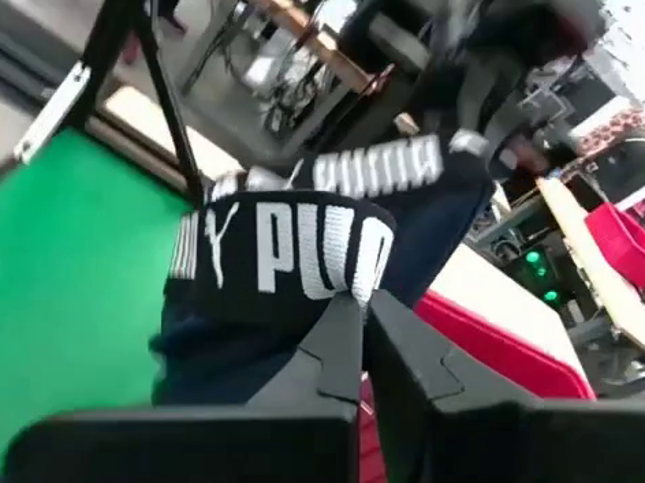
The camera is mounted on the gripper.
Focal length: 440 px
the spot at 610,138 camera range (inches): 133.2
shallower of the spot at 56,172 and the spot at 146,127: spot at 56,172
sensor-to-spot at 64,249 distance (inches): 21.4
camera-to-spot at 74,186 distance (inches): 23.8
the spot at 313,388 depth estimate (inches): 2.4
